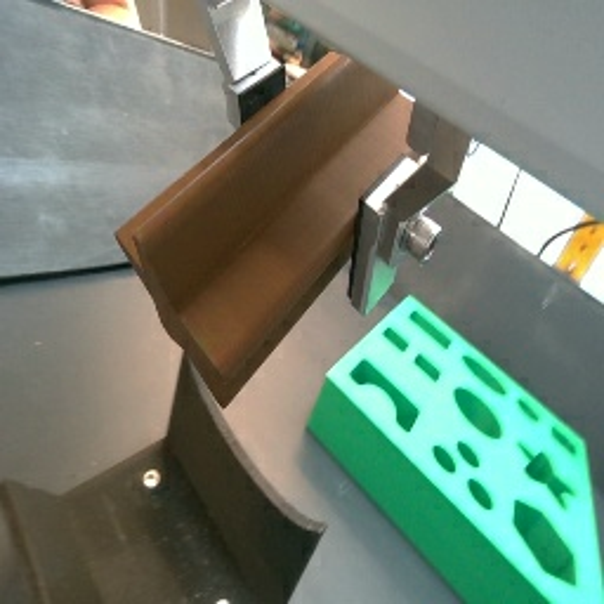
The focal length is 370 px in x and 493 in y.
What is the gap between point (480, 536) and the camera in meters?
0.263

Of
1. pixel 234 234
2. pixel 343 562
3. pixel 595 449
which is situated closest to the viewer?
pixel 234 234

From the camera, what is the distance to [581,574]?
0.271 meters

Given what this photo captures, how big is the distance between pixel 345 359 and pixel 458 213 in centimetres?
31.5

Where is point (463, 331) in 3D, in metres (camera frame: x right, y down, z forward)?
(0.246, 0.033, 0.535)

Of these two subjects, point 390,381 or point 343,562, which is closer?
point 343,562

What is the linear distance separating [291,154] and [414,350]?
31.4 centimetres

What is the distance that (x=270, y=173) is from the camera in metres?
0.121

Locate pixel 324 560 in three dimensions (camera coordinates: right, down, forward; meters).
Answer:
(0.021, 0.137, 0.258)

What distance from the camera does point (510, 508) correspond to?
0.289m

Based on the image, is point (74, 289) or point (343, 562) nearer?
point (343, 562)

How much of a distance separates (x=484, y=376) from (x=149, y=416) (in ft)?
1.237

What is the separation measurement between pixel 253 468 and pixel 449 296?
42.5 cm

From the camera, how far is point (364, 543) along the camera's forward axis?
28.0cm

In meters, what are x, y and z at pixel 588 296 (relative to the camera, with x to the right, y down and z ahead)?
(0.372, -0.005, 0.462)

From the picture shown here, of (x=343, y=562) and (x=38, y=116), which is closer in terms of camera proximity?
(x=343, y=562)

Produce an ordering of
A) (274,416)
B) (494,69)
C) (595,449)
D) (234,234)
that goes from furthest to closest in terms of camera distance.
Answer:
1. (595,449)
2. (274,416)
3. (234,234)
4. (494,69)

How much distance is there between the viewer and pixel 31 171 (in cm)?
32.7

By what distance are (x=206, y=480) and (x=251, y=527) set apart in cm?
4.1

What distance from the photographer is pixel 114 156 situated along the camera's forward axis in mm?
385

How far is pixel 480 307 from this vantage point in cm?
52.5

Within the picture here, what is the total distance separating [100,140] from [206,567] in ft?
1.071

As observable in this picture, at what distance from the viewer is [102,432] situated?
0.256 metres
